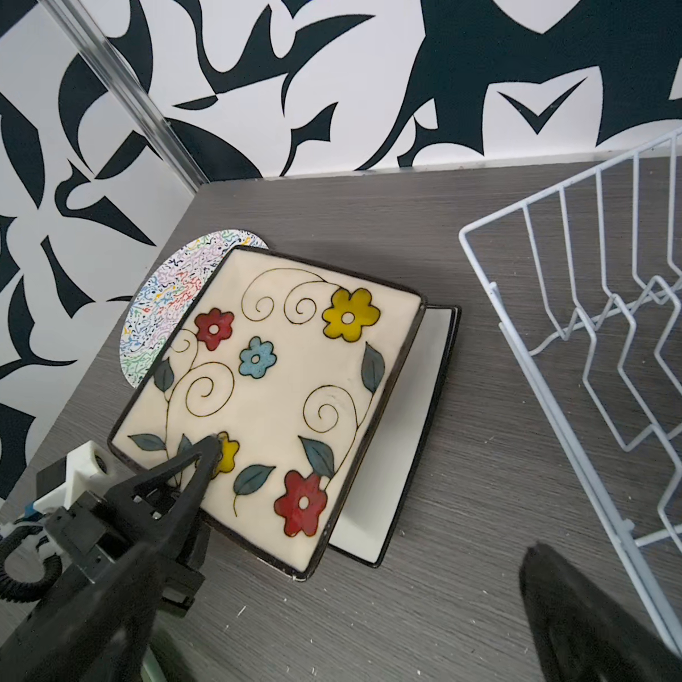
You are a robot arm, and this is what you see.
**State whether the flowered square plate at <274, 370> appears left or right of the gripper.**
left

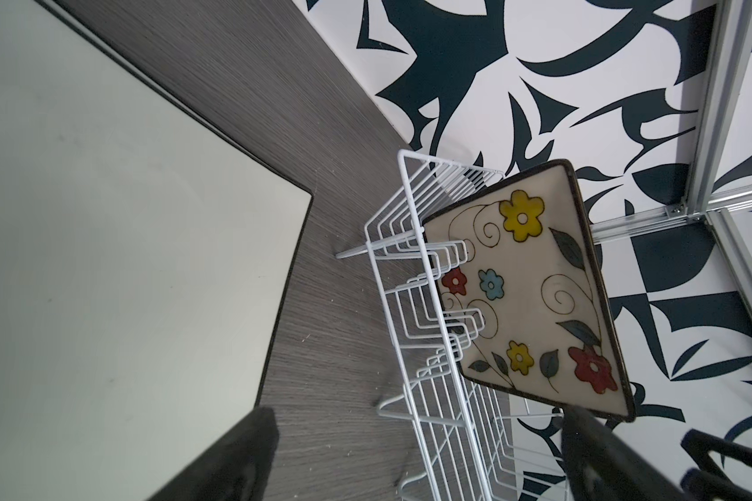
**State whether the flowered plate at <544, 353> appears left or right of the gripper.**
right

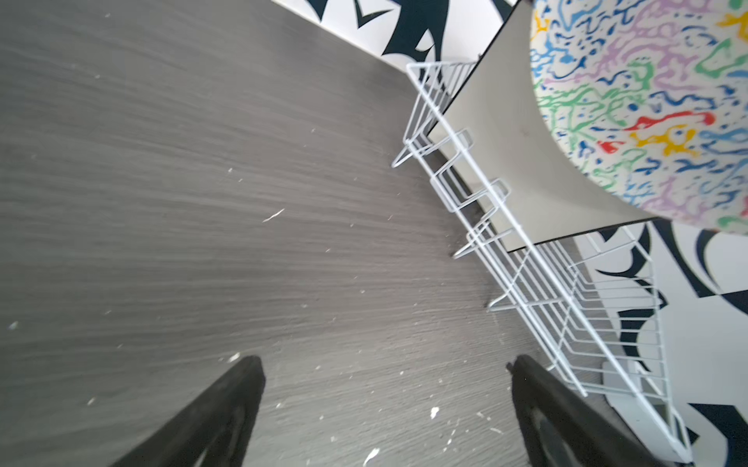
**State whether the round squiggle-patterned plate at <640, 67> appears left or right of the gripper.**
right

